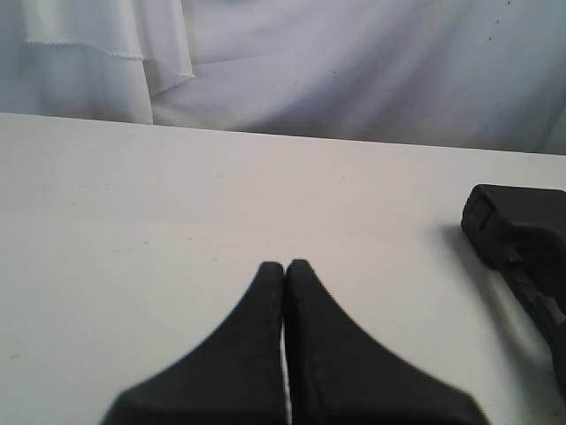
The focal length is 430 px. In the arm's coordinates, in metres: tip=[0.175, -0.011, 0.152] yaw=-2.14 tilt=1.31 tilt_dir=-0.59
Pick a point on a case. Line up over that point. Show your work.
Case: pixel (520, 235)
Where the gripper would land: below the picture
Gap right in the picture: about 0.234 m
Gap up in the picture: about 0.233 m
Picture right, in the arm's axes = (cos(yaw), sin(yaw)) = (cos(-2.14), sin(-2.14)) = (-0.539, -0.842)
Picture up, in the arm's axes = (-sin(yaw), cos(yaw)) = (0.842, -0.539)
Move = gap right * picture right + gap up * picture up = 0.234 * (-0.539, -0.842) + 0.233 * (0.842, -0.539) = (0.070, -0.323) m
Target = tip + move = (0.175, -0.011) + (0.070, -0.323) = (0.245, -0.334) m
Distance to move = sqrt(0.070^2 + (-0.323)^2) = 0.330 m
Lined up already (within 0.02 m)? 0.330 >= 0.02, so no
